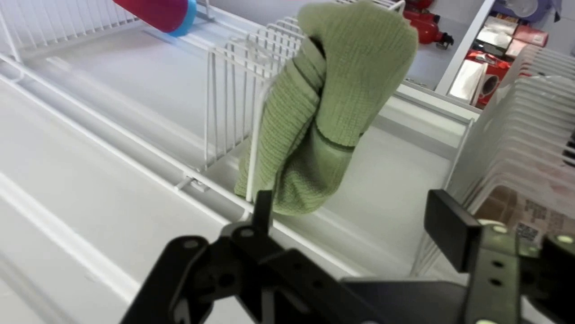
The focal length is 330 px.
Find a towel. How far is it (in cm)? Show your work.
Pixel: (336, 83)
Opposite edges: (273, 85), (368, 126)
Apparent size = √((368 - 273)² + (126 - 85)²) = 103 px
Real size ≈ 6.4 cm
Distance from the camera = focal length · real size / apparent size = 330 · 6.4 / 103 = 20.5 cm
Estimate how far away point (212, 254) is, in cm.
11.3
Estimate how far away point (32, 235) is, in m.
0.251
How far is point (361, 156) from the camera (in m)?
0.358
